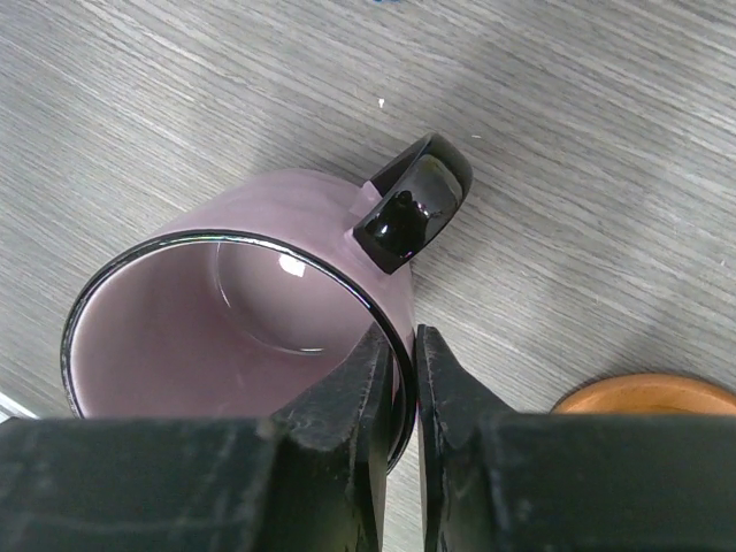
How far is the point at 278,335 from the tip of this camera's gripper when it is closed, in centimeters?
6.4

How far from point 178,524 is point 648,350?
0.604ft

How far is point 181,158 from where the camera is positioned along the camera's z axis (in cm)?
22.4

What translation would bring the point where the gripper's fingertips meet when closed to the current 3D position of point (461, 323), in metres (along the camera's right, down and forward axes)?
(0.028, 0.002, 0.052)

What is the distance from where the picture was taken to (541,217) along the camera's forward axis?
17.2 cm

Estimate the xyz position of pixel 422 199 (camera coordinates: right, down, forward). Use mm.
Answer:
(13, -18, 114)

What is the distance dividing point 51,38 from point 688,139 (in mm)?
257

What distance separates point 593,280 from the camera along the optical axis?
17.3cm

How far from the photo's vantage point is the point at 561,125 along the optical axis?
15.8 cm

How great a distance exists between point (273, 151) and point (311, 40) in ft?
0.149

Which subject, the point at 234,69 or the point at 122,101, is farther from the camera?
the point at 122,101

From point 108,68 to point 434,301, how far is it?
0.170m

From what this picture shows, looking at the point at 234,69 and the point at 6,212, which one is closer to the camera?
the point at 234,69

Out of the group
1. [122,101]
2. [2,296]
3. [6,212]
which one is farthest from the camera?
[2,296]

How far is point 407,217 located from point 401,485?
180 millimetres

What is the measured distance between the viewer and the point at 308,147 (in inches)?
7.79

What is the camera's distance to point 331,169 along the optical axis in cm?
19.7

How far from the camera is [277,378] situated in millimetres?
188

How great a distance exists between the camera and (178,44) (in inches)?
7.99

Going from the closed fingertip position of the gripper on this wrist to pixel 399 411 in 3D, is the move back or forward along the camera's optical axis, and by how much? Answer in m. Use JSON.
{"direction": "back", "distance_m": 0.026}

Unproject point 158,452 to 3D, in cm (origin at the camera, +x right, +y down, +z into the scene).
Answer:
(-1.4, 1.2, 3.4)

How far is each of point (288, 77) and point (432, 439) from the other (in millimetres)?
156

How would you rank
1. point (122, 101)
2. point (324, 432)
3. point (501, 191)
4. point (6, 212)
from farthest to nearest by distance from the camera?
point (6, 212)
point (122, 101)
point (501, 191)
point (324, 432)

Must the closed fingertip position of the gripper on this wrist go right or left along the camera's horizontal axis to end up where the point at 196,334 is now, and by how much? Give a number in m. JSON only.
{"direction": "left", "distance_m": 0.069}

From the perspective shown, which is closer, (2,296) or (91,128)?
(91,128)

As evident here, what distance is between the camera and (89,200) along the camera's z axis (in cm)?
25.6

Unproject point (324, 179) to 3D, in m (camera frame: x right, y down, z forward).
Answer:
(-0.015, -0.035, 0.181)
